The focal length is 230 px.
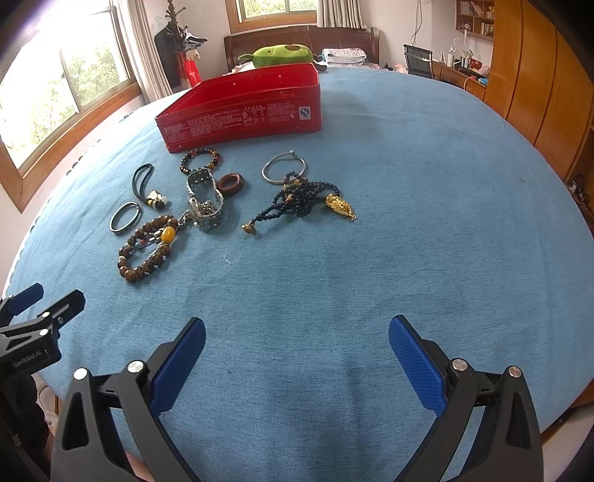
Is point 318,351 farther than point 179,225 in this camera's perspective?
No

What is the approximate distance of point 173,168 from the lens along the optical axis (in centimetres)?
26.9

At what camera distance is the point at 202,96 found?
1.266 ft

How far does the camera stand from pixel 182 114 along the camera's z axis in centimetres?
24.7

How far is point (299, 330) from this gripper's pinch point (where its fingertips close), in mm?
19

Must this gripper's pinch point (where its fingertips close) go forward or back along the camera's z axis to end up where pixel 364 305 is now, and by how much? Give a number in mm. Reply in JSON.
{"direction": "forward", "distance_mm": 19}

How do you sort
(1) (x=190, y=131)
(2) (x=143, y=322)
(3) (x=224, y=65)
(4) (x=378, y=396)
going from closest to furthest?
1. (4) (x=378, y=396)
2. (2) (x=143, y=322)
3. (1) (x=190, y=131)
4. (3) (x=224, y=65)

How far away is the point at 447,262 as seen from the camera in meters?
0.159

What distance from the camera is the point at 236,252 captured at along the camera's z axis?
181 mm

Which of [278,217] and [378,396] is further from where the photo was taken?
[278,217]

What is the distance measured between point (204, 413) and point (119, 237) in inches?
8.47

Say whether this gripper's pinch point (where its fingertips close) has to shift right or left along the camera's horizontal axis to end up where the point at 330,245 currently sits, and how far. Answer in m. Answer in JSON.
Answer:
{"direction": "right", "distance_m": 0.025}

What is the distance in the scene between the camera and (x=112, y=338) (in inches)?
5.58

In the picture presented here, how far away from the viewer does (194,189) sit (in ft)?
0.766

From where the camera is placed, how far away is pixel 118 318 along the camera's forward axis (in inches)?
6.02

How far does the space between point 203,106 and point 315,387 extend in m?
0.334

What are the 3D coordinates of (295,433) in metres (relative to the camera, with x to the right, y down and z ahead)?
(-0.001, 0.107, 0.105)

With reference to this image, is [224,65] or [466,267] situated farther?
[224,65]

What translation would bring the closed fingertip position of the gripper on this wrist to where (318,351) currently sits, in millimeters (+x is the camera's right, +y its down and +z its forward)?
(13, 25, 5)

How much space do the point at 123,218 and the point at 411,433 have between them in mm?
354

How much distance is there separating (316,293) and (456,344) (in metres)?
0.111

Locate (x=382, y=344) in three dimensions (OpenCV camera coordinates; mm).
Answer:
(56, 59, 132)

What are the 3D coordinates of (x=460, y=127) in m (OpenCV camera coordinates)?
(0.313, -0.240, 0.300)

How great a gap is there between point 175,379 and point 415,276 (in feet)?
0.542

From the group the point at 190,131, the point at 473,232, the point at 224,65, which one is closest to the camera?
the point at 473,232

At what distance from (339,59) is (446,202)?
2384mm

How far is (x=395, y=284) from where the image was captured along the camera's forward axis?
15.4 centimetres
